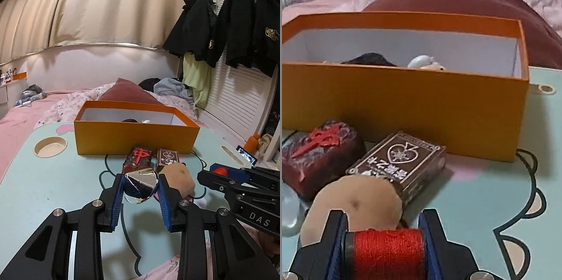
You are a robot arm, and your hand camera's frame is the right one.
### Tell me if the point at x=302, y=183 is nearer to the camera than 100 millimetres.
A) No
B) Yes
A)

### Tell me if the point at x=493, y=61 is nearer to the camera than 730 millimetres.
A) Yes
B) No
A)

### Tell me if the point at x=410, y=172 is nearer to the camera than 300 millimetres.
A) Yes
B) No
A)

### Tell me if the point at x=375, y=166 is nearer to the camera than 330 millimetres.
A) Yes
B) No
A)

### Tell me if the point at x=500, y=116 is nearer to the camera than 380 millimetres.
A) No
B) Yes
B)

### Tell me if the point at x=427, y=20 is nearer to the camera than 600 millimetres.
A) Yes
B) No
A)

